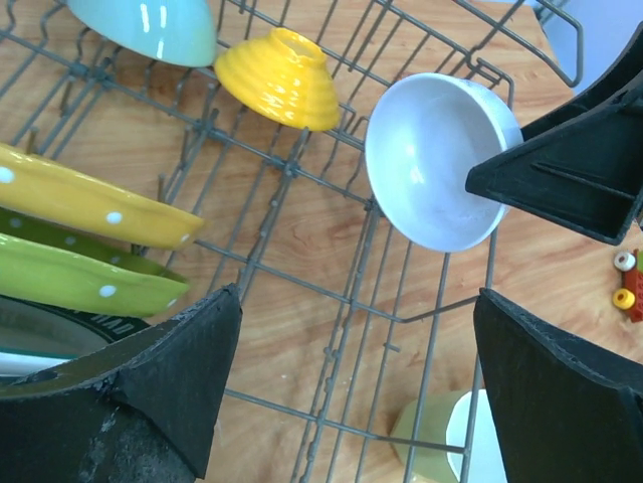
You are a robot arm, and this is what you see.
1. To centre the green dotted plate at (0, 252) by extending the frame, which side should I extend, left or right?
left
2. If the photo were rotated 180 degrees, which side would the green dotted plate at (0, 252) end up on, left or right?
right
